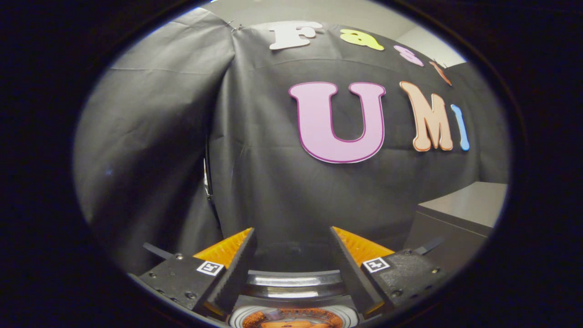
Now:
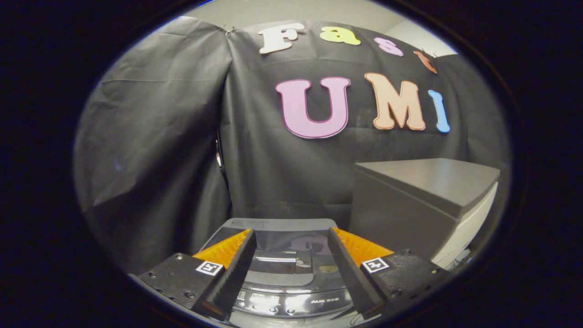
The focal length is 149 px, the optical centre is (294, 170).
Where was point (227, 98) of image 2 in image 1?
[223, 102]
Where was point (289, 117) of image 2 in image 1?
[306, 132]
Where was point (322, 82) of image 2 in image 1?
[352, 87]
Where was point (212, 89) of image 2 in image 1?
[202, 86]
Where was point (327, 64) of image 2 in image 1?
[355, 67]
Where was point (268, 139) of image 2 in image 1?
[276, 161]
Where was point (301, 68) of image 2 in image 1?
[323, 68]
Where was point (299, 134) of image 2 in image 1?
[319, 156]
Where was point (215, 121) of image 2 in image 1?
[203, 132]
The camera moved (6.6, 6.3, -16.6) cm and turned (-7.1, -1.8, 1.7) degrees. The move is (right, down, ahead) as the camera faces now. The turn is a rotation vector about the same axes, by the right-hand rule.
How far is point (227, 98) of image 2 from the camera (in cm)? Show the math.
Same point in image 1: (223, 102)
Lens distortion: too large to triangulate
Depth by eye ≈ 50.0 cm
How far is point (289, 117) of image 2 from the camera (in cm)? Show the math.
Same point in image 1: (306, 132)
Lens distortion: too large to triangulate
Depth by eye ≈ 55.4 cm
